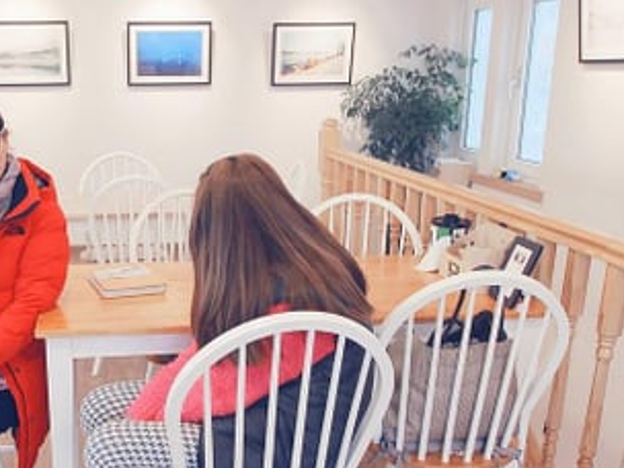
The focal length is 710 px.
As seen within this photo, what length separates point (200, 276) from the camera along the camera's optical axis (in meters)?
1.59

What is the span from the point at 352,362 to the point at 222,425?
1.02ft

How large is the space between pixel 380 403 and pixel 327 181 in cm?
302

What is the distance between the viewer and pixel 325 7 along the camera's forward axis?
19.4ft

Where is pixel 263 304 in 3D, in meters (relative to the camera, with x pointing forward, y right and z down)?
(1.54, -0.11, 0.16)

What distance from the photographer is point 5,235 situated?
1.85 metres

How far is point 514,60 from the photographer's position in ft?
17.7

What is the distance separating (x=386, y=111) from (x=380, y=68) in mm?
661

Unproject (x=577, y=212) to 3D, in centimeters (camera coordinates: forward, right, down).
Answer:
(463, 150, -11)

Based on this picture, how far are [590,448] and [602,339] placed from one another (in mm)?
303

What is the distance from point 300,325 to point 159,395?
454mm

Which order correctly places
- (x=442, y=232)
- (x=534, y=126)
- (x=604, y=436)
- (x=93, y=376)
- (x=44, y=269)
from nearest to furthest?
(x=44, y=269)
(x=442, y=232)
(x=93, y=376)
(x=604, y=436)
(x=534, y=126)

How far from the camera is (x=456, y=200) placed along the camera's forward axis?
293 centimetres

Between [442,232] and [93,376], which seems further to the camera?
[93,376]

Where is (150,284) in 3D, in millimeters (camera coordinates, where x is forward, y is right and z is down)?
(2157, -509, 158)

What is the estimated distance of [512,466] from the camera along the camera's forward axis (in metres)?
2.15

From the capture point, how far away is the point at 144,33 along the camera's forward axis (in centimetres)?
552

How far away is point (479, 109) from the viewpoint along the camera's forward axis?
5.92 m

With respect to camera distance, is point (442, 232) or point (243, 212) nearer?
point (243, 212)

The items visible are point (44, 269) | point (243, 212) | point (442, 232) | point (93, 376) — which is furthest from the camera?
point (93, 376)

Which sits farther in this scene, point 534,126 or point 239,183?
point 534,126

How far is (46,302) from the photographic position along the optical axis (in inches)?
73.9

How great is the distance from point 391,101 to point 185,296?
3851 mm
